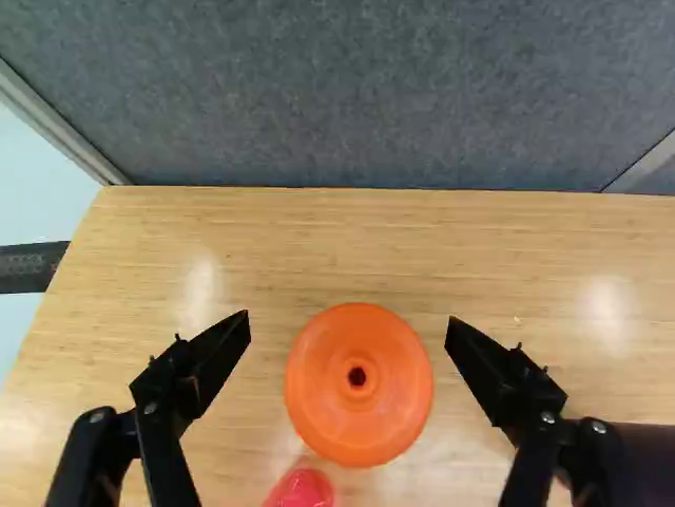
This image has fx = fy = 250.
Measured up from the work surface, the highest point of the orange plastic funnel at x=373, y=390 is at 8.3in.
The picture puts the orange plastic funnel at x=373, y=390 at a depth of 4.0in.
